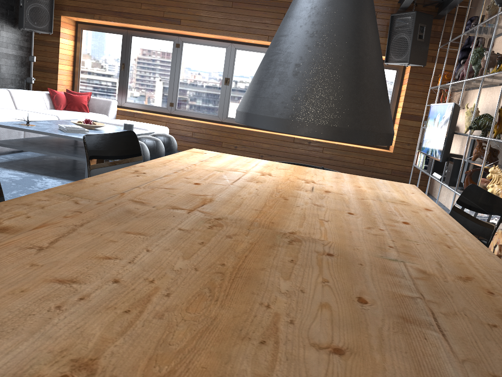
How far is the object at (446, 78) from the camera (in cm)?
591.0
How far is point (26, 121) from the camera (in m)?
4.522
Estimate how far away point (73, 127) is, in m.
4.587
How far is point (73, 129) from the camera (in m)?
4.630
